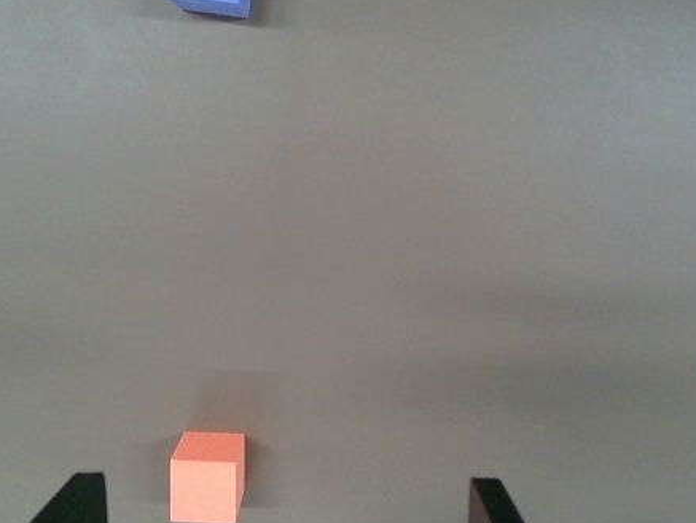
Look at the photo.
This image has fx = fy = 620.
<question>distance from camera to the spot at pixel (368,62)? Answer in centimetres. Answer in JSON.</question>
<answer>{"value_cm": 54.4}</answer>
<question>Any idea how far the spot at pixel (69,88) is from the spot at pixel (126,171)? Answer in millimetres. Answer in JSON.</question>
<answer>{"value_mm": 86}</answer>
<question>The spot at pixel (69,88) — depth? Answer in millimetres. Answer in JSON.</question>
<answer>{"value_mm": 536}</answer>
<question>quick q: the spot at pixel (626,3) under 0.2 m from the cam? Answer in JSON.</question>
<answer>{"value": false}</answer>
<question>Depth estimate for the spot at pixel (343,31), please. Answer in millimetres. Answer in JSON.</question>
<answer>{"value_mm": 537}</answer>
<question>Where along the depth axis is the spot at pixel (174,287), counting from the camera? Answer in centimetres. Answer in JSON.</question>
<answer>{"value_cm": 57.7}</answer>
